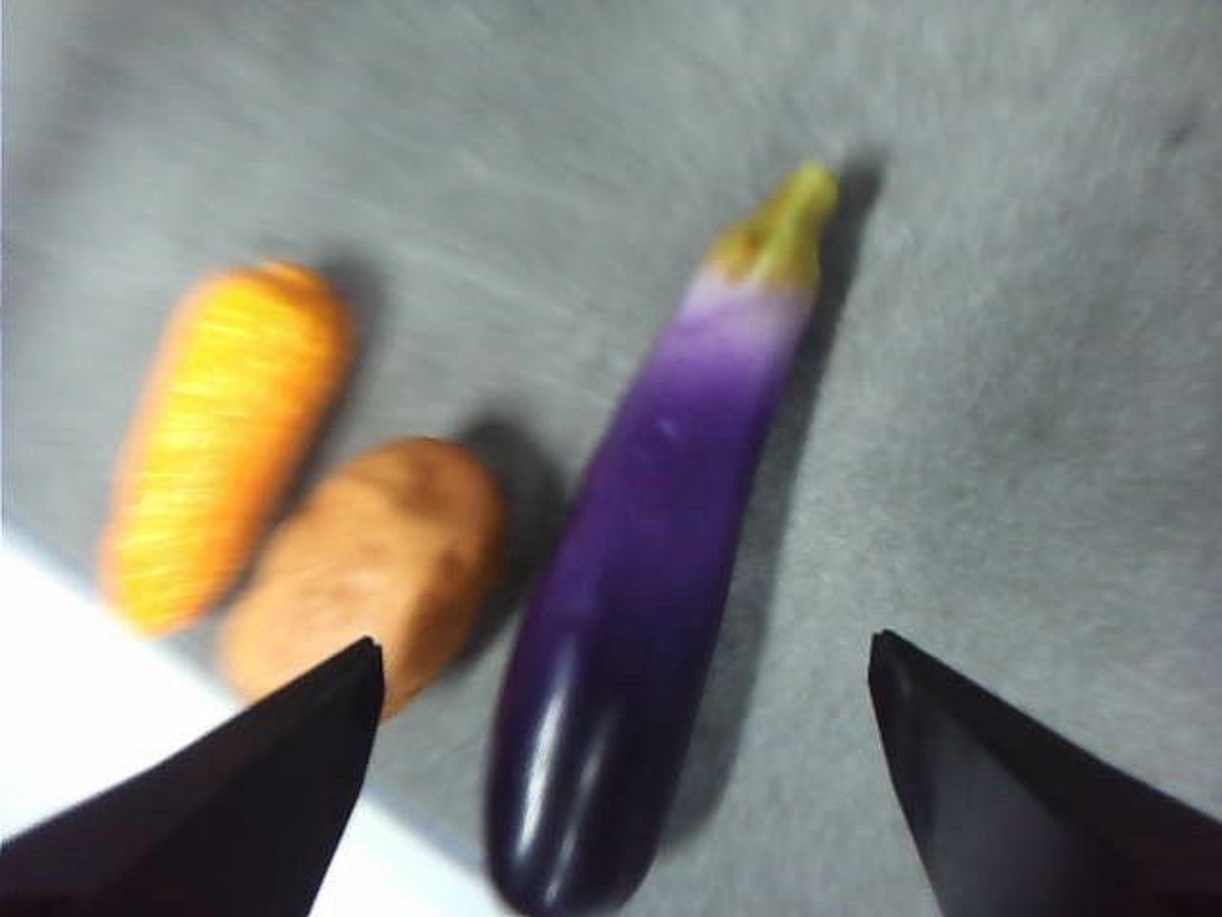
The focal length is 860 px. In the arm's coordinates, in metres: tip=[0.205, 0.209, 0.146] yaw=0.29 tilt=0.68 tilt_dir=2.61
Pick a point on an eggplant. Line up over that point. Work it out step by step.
Eggplant: pixel (604, 679)
Where the gripper would land: (840, 615)
Gap right in the image ~ -0.038 m
Gap up in the image ~ -0.013 m
Image right, in the arm's axes = (cos(yaw), sin(yaw)) = (cos(0.29), sin(0.29)) = (0.958, 0.286)
Image up, in the arm's axes = (-sin(yaw), cos(yaw)) = (-0.286, 0.958)
Move = gap right * image right + gap up * image up = -0.038 * (0.958, 0.286) + (-0.013) * (-0.286, 0.958) = (-0.033, -0.023) m
Target = tip + move = (0.205, 0.209) + (-0.033, -0.023) = (0.172, 0.186) m
Distance to move = sqrt((-0.033)**2 + (-0.023)**2) = 0.040 m
Lined up already (within 0.02 m)? 0.040 >= 0.02, so no
